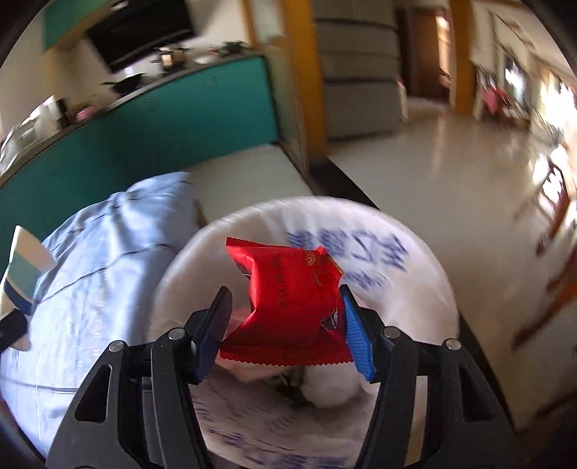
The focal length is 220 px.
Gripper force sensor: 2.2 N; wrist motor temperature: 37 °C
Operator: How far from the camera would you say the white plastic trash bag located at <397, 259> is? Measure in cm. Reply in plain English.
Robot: It's about 21.9 cm away.
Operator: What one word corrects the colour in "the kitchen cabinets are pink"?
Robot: Teal
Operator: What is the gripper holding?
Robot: It is holding a shiny red wrapper.
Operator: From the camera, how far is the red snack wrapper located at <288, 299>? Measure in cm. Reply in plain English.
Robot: 9.9 cm, roughly.
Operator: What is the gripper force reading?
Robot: The gripper force sensor reads 2.2 N.
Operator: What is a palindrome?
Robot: A palindrome is a word or phrase that reads the same forwards and backwards.
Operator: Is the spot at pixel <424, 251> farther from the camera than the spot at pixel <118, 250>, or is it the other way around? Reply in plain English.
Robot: That would be the spot at pixel <118, 250>.
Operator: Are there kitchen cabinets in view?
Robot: Yes, in the background.
